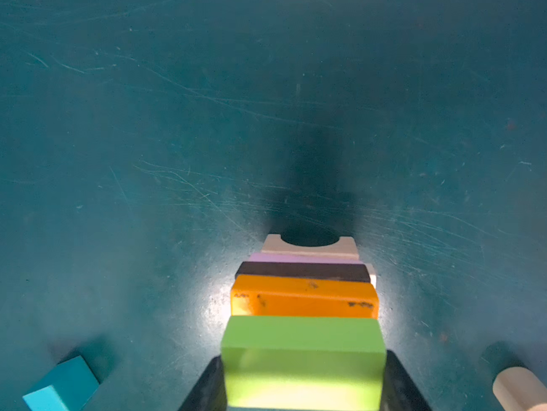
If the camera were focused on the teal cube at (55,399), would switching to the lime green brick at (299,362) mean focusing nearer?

Yes

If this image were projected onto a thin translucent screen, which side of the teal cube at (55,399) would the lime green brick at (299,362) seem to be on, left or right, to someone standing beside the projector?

Right

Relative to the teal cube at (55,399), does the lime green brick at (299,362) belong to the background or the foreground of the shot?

The foreground

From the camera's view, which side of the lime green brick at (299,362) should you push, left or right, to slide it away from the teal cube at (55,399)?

Left

